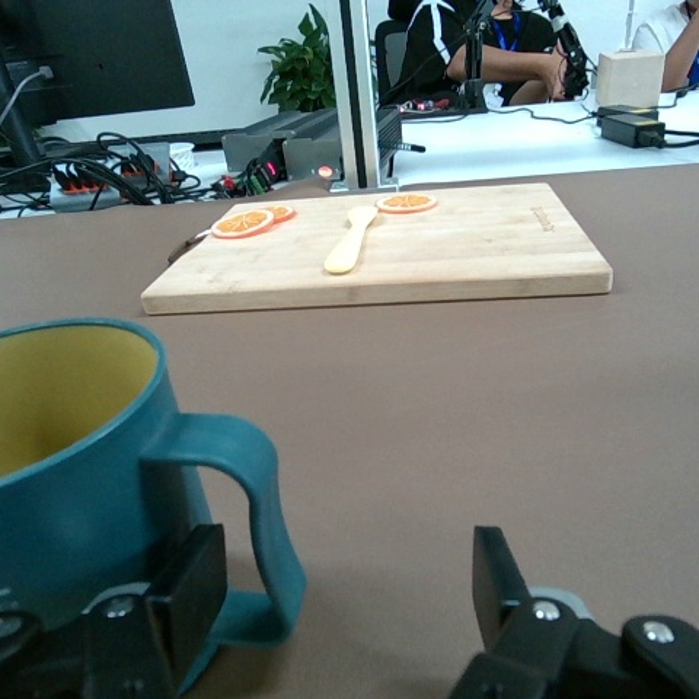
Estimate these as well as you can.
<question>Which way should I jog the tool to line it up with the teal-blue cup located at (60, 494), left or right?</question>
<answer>Left, judging by the image.</answer>
